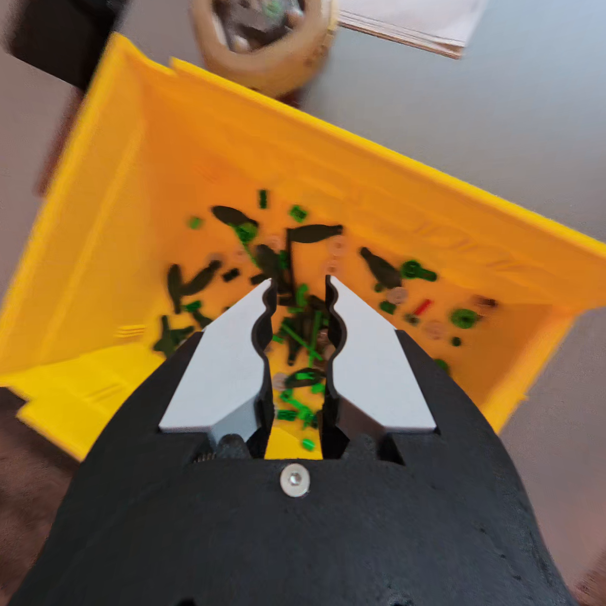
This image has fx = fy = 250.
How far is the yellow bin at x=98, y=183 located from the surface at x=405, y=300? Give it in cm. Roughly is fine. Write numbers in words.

Twenty-three centimetres

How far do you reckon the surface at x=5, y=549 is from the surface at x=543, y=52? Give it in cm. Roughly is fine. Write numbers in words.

Two hundred thirty centimetres

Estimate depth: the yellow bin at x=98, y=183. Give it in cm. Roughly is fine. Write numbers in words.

Fifteen centimetres

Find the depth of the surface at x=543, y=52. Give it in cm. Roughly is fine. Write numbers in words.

Nineteen centimetres

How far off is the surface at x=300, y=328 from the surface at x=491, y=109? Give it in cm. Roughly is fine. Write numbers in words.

Twenty-three centimetres

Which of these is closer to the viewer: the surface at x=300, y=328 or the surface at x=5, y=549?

The surface at x=300, y=328

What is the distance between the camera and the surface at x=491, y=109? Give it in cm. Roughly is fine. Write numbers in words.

Twenty centimetres

